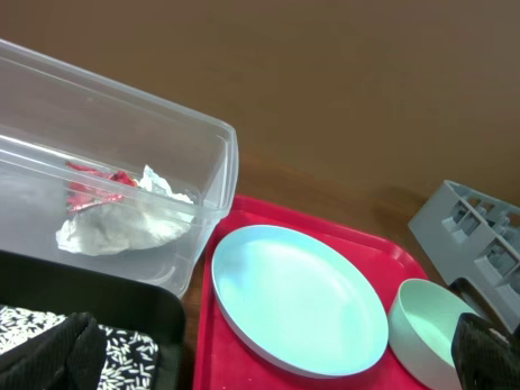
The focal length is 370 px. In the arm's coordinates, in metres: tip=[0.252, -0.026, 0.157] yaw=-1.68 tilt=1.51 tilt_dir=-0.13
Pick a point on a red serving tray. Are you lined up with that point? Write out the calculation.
Red serving tray: pixel (237, 378)
Going straight down, the gripper lands: below the image
Offset right in the image ≈ 0.040 m
Offset up in the image ≈ 0.104 m
Image right, in the arm's axes = (cos(yaw), sin(yaw)) = (cos(-1.68), sin(-1.68)) = (-0.109, -0.994)
Image up, in the arm's axes = (-sin(yaw), cos(yaw)) = (0.994, -0.109)
Move = offset right × image right + offset up × image up = 0.040 × (-0.109, -0.994) + 0.104 × (0.994, -0.109) = (0.099, -0.051) m
New position = tip + move = (0.252, -0.026) + (0.099, -0.051) = (0.351, -0.077) m
Distance to move = √(0.099² + (-0.051)²) = 0.111 m
Lined up (within 0.02 m)? 0.111 ≥ 0.02, so no
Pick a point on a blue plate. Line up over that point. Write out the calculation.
Blue plate: pixel (299, 302)
Going straight down, the gripper lands: below the image
Offset right in the image ≈ 0.094 m
Offset up in the image ≈ 0.200 m
Image right, in the arm's axes = (cos(yaw), sin(yaw)) = (cos(-1.68), sin(-1.68)) = (-0.109, -0.994)
Image up, in the arm's axes = (-sin(yaw), cos(yaw)) = (0.994, -0.109)
Move = offset right × image right + offset up × image up = 0.094 × (-0.109, -0.994) + 0.200 × (0.994, -0.109) = (0.189, -0.115) m
New position = tip + move = (0.252, -0.026) + (0.189, -0.115) = (0.441, -0.141) m
Distance to move = √(0.189² + (-0.115)²) = 0.221 m
Lined up already (within 0.02 m)? 0.221 ≥ 0.02, so no
